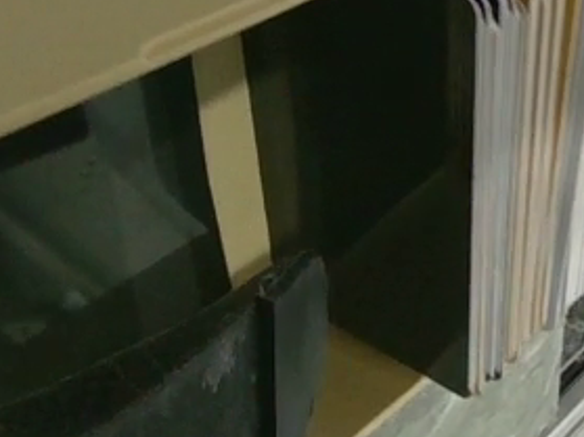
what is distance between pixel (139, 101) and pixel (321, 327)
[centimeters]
5.0
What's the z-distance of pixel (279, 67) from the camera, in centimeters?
17.4
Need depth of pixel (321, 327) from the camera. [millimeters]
154
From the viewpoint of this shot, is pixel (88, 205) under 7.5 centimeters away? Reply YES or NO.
NO
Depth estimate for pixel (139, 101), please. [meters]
0.166
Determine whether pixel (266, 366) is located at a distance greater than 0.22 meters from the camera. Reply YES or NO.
NO
